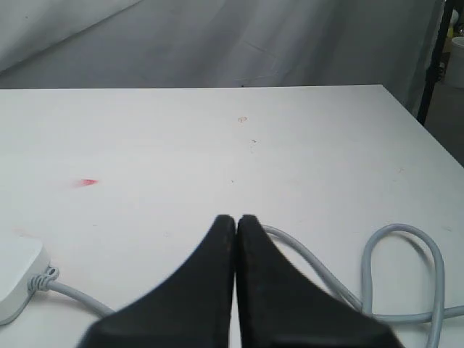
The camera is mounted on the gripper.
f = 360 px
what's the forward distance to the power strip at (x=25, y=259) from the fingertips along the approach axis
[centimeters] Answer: around 15.1 cm
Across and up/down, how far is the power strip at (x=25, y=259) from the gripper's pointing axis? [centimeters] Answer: left by 17.0 cm; down by 10.7 cm
